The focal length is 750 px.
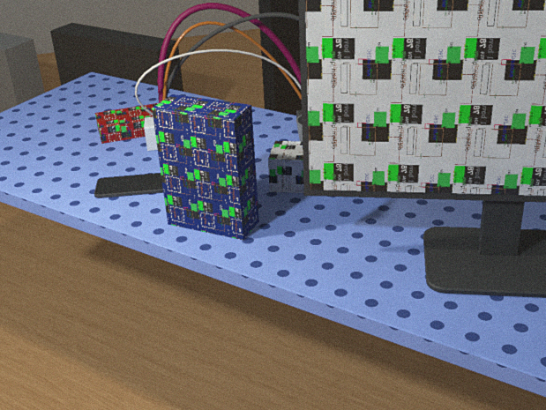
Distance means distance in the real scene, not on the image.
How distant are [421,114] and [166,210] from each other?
0.469 m

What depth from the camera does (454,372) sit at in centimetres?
193.2

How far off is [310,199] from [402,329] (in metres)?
0.376

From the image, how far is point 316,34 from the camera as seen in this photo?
39.07 inches

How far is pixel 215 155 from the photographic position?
1.163 m

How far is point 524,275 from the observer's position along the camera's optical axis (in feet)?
3.581

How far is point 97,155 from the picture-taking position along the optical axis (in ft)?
4.998

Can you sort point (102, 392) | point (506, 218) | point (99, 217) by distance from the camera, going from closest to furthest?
point (506, 218), point (99, 217), point (102, 392)

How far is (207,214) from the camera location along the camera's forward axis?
123.0 cm

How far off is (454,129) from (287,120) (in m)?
0.642

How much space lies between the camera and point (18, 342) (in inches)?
83.25

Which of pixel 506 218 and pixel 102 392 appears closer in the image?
pixel 506 218

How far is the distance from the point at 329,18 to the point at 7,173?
2.607 ft

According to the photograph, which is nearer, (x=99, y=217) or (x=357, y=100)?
(x=357, y=100)

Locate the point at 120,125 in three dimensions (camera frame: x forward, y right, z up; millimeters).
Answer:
(1563, -318, 165)

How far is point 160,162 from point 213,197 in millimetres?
104

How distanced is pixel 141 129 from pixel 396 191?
681 mm

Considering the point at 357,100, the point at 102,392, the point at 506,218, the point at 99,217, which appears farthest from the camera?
the point at 102,392

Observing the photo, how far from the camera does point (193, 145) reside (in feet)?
3.843

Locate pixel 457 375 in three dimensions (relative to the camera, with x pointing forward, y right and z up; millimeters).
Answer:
(1923, 473, -436)

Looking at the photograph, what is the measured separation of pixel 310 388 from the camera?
1.907 meters

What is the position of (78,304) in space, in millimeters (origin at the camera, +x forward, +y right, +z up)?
(2253, -582, -299)
